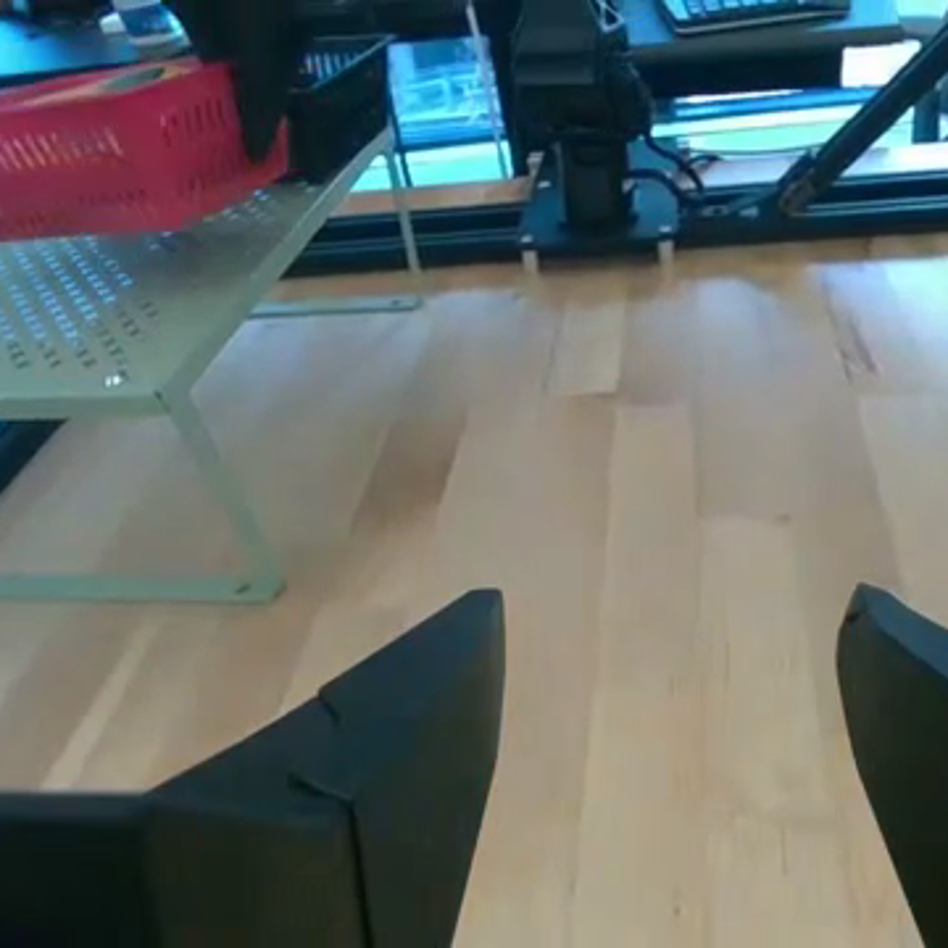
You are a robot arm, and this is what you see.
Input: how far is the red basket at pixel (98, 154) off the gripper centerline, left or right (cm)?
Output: left 21.8 cm
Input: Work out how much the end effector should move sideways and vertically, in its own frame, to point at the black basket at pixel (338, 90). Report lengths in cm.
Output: left 14.9 cm, up 9.8 cm
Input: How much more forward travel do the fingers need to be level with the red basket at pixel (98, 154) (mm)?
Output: 284 mm
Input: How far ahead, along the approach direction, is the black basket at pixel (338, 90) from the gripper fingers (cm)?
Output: 41.2 cm
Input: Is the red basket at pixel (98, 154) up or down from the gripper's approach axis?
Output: up
